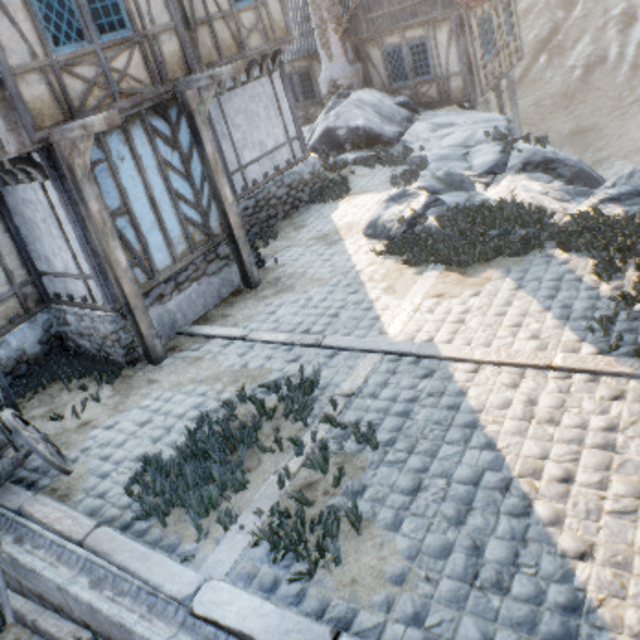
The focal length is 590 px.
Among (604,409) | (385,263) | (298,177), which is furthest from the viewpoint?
(298,177)

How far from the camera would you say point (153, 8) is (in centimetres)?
918

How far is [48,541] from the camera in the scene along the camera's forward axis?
6602 mm

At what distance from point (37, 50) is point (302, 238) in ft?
22.6

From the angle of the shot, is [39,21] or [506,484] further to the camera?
[39,21]

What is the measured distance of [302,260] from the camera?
39.5 ft

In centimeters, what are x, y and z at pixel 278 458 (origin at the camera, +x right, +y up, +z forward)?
(-53, -155, 701)

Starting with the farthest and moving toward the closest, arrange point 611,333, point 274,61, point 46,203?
point 274,61 → point 46,203 → point 611,333

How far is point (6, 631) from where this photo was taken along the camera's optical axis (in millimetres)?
8328

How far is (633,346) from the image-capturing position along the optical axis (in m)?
7.26

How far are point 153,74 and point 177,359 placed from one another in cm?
484

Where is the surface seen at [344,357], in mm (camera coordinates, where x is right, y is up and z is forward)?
(288, -475, 8500)

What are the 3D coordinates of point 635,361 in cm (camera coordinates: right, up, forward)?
(329, -37, 694)

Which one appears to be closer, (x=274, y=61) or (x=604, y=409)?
(x=604, y=409)

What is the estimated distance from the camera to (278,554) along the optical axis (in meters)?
5.71

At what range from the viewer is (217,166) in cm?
1028

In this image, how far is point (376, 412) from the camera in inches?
288

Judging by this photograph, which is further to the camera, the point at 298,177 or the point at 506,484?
the point at 298,177

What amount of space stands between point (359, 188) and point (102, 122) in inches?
356

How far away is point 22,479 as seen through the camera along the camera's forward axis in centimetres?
784

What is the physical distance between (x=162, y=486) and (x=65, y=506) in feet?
3.97

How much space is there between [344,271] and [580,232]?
3.83m

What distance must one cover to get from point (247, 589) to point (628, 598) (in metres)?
2.97
